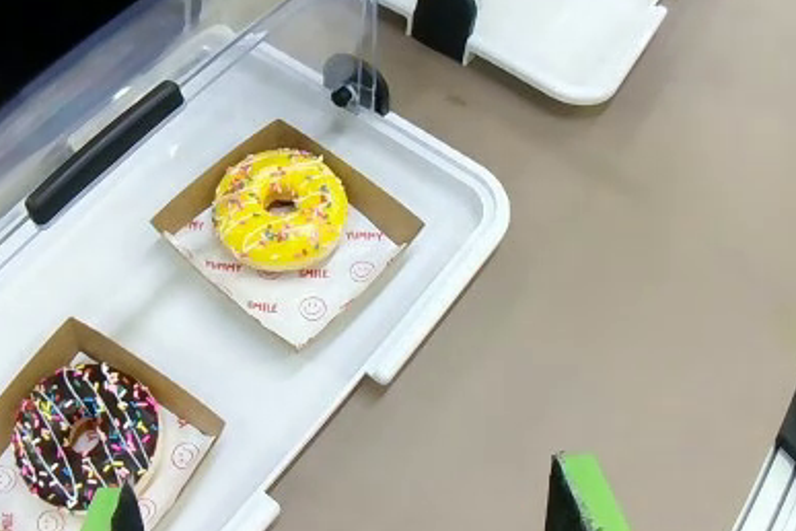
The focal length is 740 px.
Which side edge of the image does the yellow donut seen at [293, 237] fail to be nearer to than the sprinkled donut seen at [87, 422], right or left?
Left.
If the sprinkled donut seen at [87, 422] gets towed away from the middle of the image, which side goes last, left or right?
Right.
